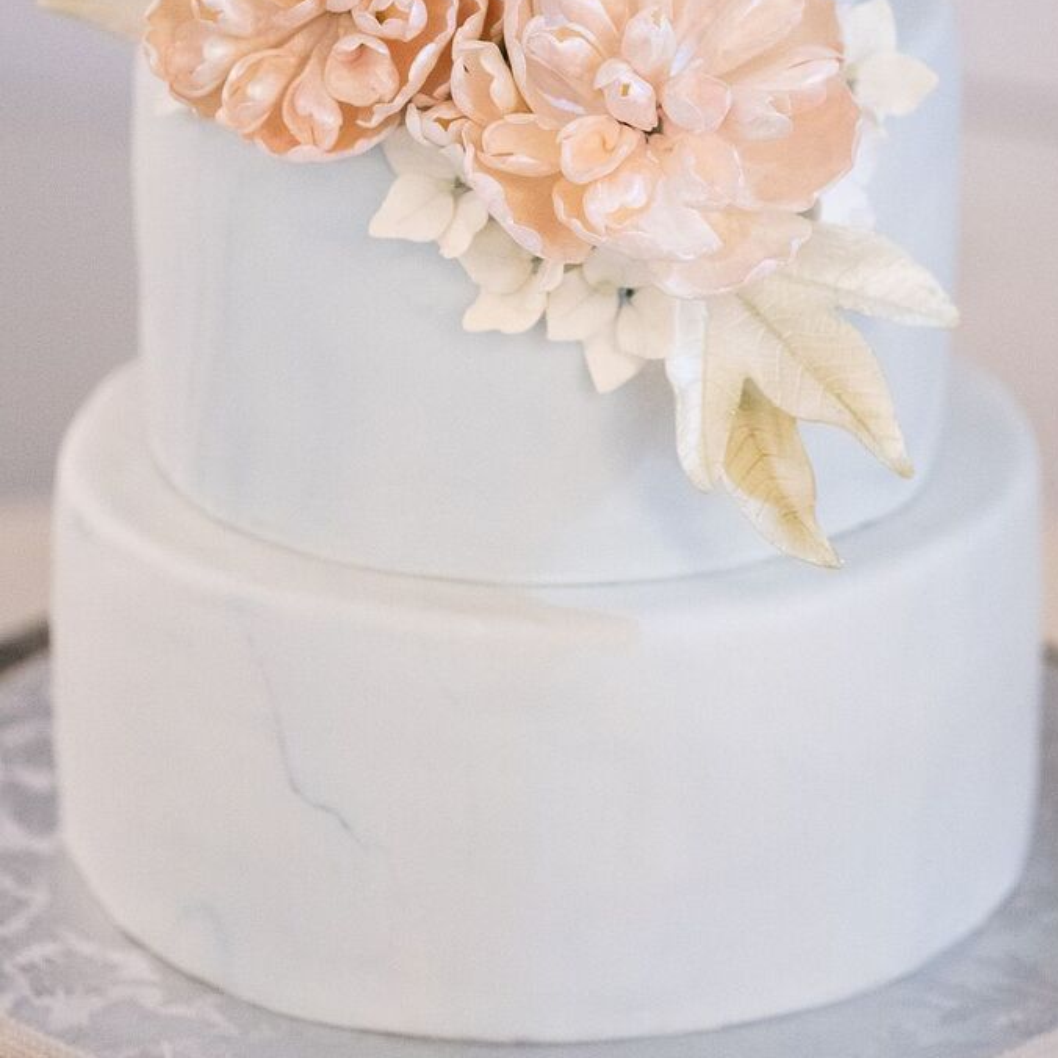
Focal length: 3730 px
Whats the length of the bottom tier of cake @ (545, 755)
(in centimetres) Format: JSON
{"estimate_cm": 25}
I want to know how far the bottom tier of cake @ (545, 755) is from the camera. (in centimetres) Format: JSON
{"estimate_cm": 94}
What's the end-to-end length of the middle tier of cake @ (398, 371), in centimetres? Format: JSON
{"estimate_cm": 20}
